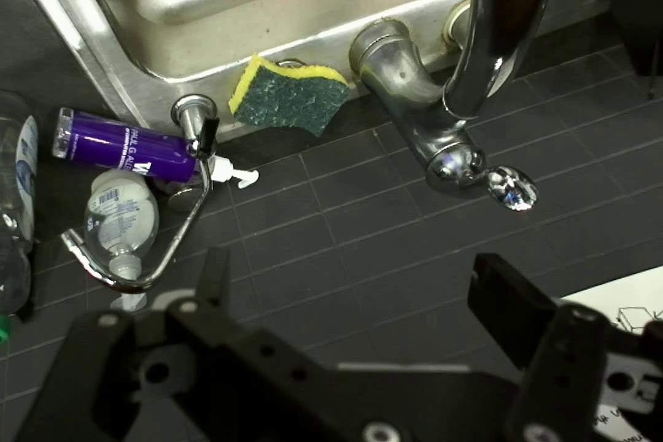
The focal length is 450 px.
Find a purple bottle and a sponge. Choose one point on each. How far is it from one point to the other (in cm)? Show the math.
Purple bottle: at (96, 140), depth ≈ 42.0 cm
Sponge: at (285, 97), depth ≈ 44.2 cm
Difference across the image ≈ 18.2 cm
Depth difference = 44.2 − 42.0 = 2.2 cm
Total distance = √(difference across the image² + depth difference²) = √(18.2² + 2.2²) = 18.3 cm
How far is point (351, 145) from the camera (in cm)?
57.9
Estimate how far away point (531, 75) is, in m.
0.575
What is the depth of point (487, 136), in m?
0.552
